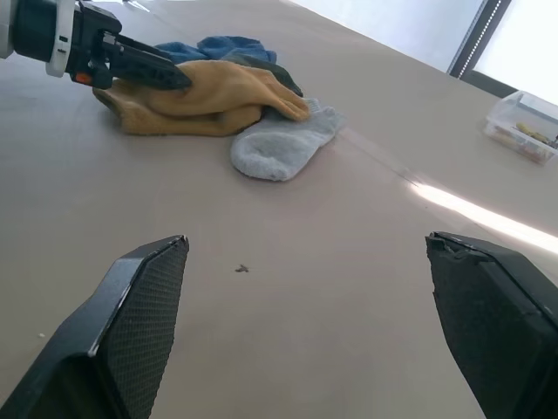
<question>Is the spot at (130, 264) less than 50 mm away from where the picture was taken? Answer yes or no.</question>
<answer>No</answer>
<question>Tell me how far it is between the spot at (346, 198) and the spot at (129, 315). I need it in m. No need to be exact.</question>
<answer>0.26 m</answer>
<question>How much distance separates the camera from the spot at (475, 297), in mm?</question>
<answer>74 mm</answer>
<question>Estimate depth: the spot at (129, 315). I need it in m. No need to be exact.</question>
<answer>0.07 m</answer>
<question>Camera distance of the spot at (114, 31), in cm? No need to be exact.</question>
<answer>29 cm</answer>
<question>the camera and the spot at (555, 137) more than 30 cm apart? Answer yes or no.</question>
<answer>Yes</answer>
